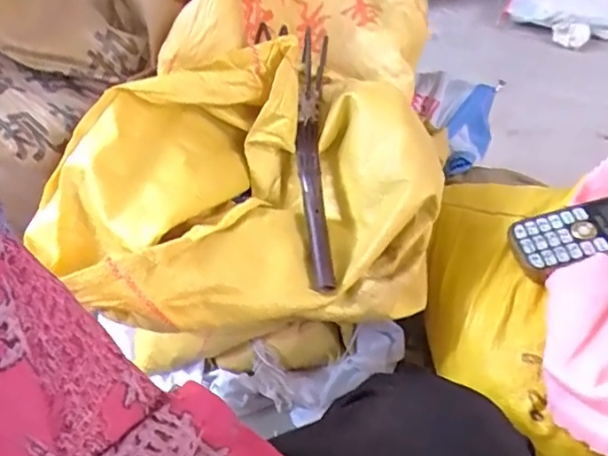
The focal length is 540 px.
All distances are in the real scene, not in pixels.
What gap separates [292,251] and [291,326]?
14.0 centimetres

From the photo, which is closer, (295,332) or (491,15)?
(295,332)

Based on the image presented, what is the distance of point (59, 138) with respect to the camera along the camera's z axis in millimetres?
496

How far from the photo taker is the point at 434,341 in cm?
52.4

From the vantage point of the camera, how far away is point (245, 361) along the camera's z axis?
55.1 cm

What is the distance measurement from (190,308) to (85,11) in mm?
384

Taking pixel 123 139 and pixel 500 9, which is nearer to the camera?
pixel 123 139

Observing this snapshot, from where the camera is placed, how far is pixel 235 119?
502mm

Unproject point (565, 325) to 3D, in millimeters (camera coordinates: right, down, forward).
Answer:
(204, 76, 422)

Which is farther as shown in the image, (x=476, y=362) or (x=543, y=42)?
(x=543, y=42)

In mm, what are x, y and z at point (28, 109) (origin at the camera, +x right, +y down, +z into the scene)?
(-259, -111, 507)

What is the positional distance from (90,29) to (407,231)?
39.4 cm

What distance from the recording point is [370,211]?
477 mm

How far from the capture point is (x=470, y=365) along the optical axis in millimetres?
454

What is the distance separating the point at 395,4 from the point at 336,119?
213 mm

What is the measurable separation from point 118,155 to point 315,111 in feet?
0.60

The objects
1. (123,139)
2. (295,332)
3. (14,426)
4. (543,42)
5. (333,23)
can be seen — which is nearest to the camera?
(14,426)

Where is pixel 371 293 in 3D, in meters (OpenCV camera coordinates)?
(0.055, 0.053, 0.437)

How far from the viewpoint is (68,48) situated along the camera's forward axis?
54.6 cm

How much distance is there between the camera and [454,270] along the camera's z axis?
52.2cm

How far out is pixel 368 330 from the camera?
538 mm

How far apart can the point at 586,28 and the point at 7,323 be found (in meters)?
2.09

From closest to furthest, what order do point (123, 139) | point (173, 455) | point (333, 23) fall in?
point (173, 455) → point (123, 139) → point (333, 23)
